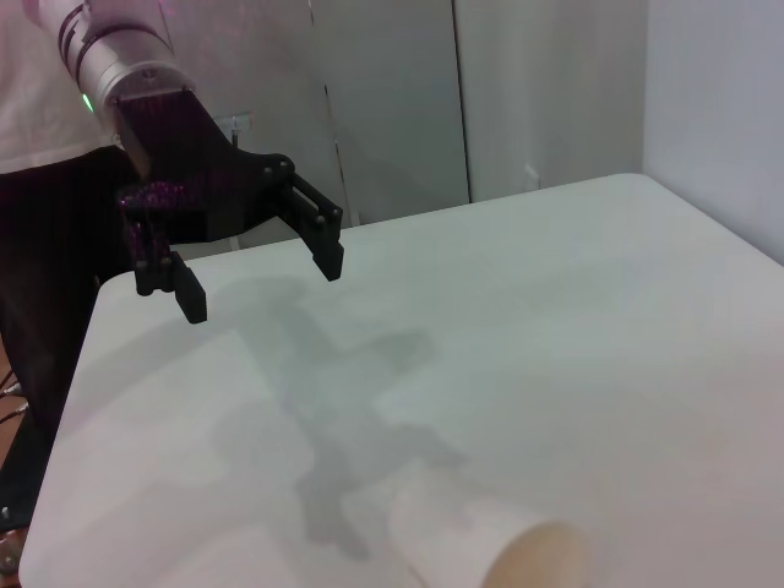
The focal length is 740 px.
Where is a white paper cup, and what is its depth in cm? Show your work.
Pixel: (458, 535)
Opposite edges: (390, 529), (575, 529)
Span in the image = 575 - 390 = 185 px
Actual span: about 10.6 cm
Distance = focal length * actual span / span in the image = 740 * 10.6 / 185 = 42.4 cm
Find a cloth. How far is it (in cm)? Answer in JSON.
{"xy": [61, 219], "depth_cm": 119.8}
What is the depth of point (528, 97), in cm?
121.1
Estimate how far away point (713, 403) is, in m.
0.508
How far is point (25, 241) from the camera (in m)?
1.183
